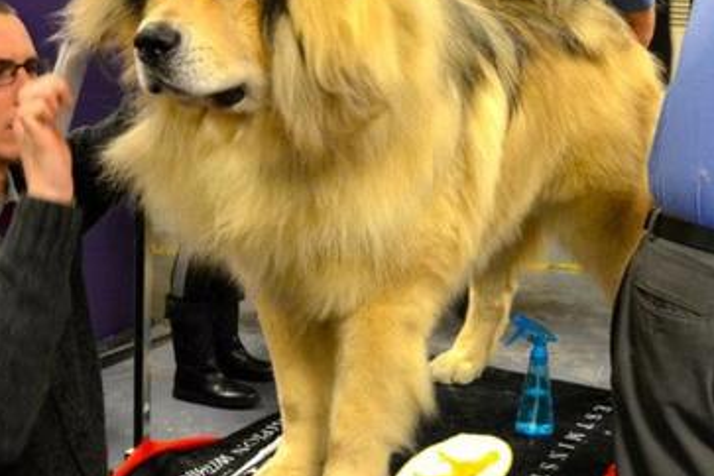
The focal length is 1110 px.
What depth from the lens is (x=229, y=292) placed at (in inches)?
155

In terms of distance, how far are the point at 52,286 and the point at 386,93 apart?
0.55m

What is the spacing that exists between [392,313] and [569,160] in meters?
0.66

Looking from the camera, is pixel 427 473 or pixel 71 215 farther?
pixel 427 473

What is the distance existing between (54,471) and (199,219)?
46 centimetres

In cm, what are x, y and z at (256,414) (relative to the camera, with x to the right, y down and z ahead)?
(-34, 59, 378)

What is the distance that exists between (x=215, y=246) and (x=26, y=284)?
1.38ft

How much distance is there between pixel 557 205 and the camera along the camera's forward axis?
240 cm

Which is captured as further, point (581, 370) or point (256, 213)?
point (581, 370)

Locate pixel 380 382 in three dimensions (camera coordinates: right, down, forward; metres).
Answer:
(0.04, 0.23, 1.81)

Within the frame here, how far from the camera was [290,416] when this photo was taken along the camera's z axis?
1.98 m

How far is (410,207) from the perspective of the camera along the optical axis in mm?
1792

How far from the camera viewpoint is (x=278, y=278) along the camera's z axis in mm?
1854

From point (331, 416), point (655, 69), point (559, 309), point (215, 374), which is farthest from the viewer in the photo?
point (559, 309)

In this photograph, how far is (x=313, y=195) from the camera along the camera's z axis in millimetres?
1727

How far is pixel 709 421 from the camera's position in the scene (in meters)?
1.67

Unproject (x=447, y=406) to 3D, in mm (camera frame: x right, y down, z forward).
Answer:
(203, 377, 2490)

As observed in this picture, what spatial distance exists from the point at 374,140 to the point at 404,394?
0.43m

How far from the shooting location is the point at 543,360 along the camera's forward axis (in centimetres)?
228

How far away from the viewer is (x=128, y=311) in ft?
14.3

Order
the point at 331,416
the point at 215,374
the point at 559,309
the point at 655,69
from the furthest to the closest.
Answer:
the point at 559,309 → the point at 215,374 → the point at 655,69 → the point at 331,416

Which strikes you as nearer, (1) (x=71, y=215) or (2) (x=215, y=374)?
(1) (x=71, y=215)

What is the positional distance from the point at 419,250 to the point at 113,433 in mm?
2112
